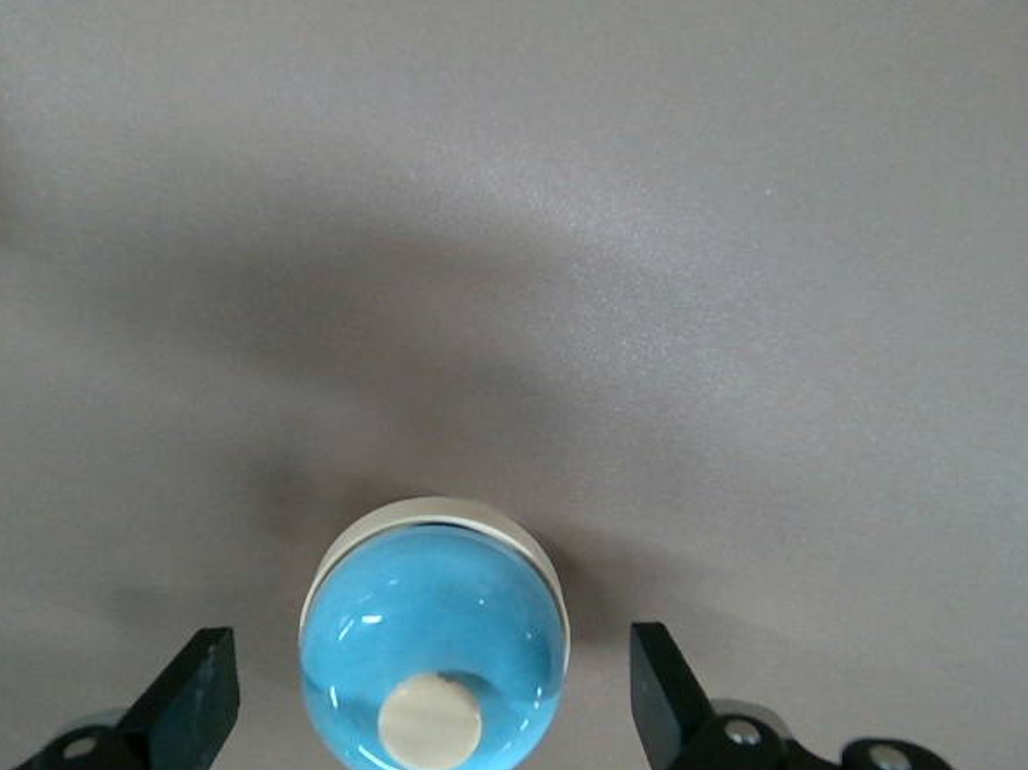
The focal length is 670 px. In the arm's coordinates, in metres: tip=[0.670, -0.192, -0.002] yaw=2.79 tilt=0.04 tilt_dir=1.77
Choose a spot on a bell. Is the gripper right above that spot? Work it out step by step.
Bell: pixel (430, 666)
Spot straight below the gripper: (432, 637)
Error right in the picture ≈ 0.001 m
Error up in the picture ≈ 0.013 m, ignoring height (the point only appears below the landing spot because of the viewpoint)
Picture right, in the arm's axes = (cos(yaw), sin(yaw)) = (cos(2.79), sin(2.79)) = (-0.939, 0.344)
Picture up, in the arm's axes = (-sin(yaw), cos(yaw)) = (-0.344, -0.939)
Move = error right * picture right + error up * picture up = 0.001 * (-0.939, 0.344) + 0.013 * (-0.344, -0.939) = (-0.005, -0.012) m
Target = tip + move = (0.670, -0.192) + (-0.005, -0.012) = (0.665, -0.204) m
Distance to move = sqrt((-0.005)^2 + (-0.012)^2) = 0.013 m
Lined up (within 0.02 m)? 0.013 < 0.02, so yes
